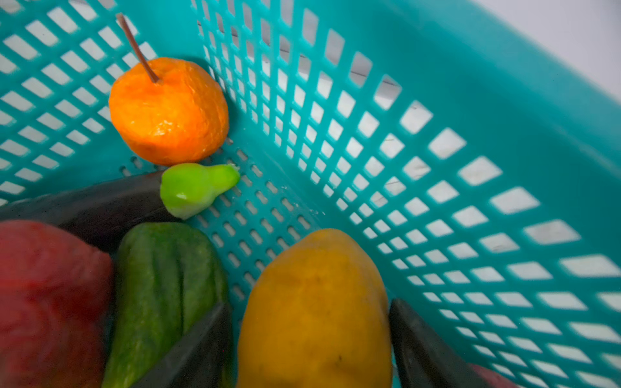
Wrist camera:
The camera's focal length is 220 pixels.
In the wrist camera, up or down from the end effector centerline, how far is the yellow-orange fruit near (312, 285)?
up: 0.027 m
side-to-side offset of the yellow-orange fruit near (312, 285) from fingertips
right: 0.003 m
